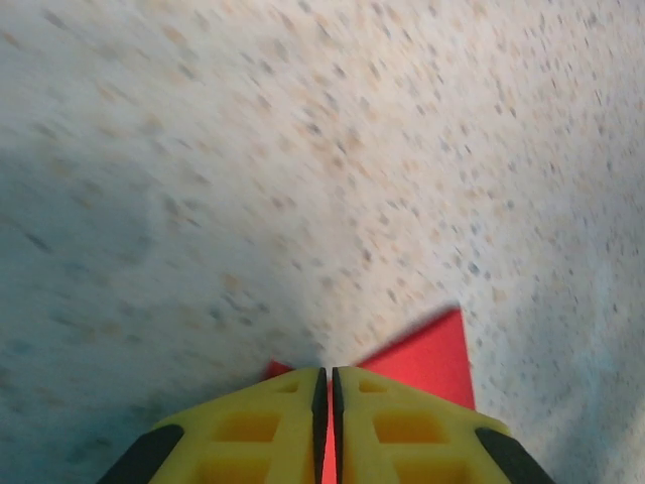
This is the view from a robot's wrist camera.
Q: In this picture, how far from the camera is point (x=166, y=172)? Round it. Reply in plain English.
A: 0.07 meters from the camera.
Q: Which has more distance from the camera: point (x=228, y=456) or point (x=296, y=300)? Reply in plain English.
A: I'd go with point (x=296, y=300).
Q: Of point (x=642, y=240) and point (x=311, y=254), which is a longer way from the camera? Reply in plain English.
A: Point (x=642, y=240) is further away.
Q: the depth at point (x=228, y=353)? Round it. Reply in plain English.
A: 0.08 meters or so.
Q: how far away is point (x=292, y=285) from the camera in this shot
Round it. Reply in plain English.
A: Roughly 0.09 meters.
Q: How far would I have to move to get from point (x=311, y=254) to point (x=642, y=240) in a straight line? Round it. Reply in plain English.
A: I'd say 0.20 meters.
